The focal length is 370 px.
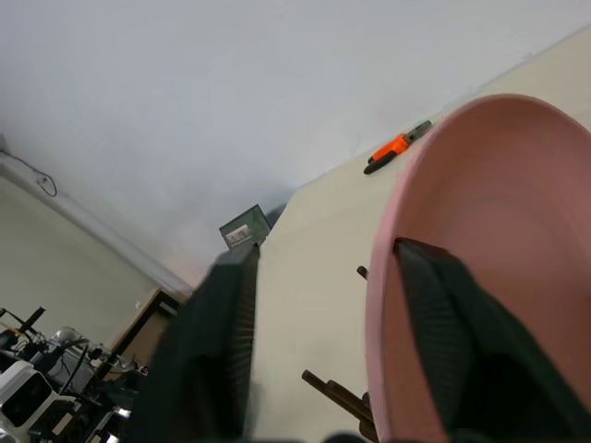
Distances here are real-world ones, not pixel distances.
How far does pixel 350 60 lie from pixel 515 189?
55.1 cm

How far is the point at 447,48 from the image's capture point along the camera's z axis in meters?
0.547

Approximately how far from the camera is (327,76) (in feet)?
2.302

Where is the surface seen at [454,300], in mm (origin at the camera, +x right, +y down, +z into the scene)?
(34, 16, 75)

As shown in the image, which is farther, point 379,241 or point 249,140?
point 249,140

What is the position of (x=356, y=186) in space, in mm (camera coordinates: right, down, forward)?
(126, -67, 696)

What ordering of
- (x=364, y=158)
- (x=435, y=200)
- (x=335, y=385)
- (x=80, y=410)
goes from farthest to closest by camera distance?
(x=364, y=158), (x=80, y=410), (x=335, y=385), (x=435, y=200)

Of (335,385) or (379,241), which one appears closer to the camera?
(379,241)

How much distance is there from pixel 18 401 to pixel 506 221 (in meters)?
0.415

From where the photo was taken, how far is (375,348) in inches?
3.84

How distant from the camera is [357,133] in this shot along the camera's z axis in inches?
30.34

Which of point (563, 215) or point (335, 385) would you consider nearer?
point (563, 215)

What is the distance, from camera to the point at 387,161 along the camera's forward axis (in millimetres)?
648

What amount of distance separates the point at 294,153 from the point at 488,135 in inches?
30.39

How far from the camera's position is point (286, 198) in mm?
1090

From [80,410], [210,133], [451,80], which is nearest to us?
[80,410]

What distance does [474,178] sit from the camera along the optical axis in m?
0.163

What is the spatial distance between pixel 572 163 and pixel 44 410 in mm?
456

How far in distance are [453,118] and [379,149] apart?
550mm

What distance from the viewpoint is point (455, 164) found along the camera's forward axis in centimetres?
15.5

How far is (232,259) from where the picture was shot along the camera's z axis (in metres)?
0.090

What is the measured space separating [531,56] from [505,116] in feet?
1.456

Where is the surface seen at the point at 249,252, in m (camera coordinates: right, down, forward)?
(-0.011, 0.008, 0.098)
